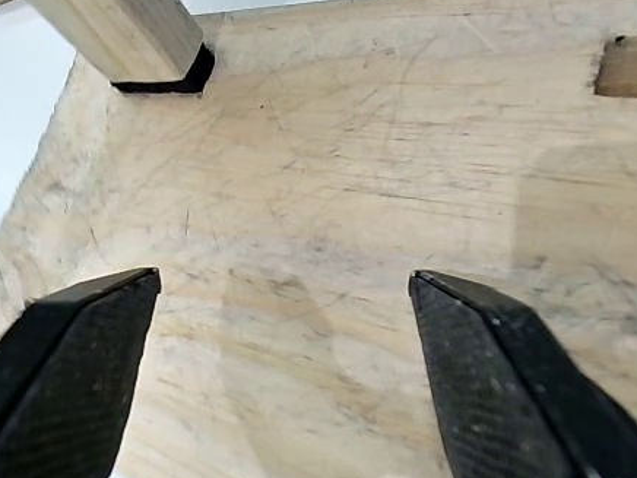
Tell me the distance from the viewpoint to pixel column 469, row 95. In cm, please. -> 12.7 cm
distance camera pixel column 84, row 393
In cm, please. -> 6.6 cm
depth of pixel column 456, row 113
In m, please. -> 0.127 m
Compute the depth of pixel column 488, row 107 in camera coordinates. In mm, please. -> 124 mm
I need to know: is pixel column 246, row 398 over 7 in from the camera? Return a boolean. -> False
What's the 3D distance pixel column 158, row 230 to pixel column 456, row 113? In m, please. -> 0.101 m
